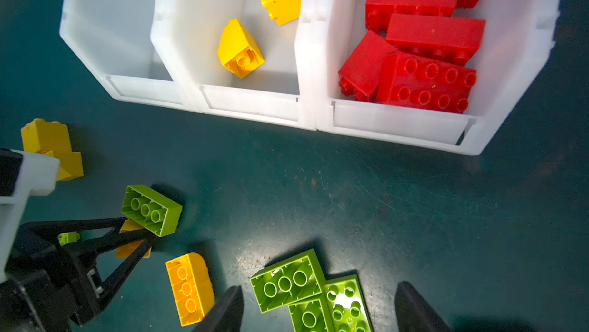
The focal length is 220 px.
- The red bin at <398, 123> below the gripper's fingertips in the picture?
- No.
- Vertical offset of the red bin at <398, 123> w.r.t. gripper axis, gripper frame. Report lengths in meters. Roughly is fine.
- Nudge it 0.05m up.
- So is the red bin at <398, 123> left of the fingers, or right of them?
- I'd say right.
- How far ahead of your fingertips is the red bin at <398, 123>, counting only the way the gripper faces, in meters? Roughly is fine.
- The red bin at <398, 123>: 0.09m.
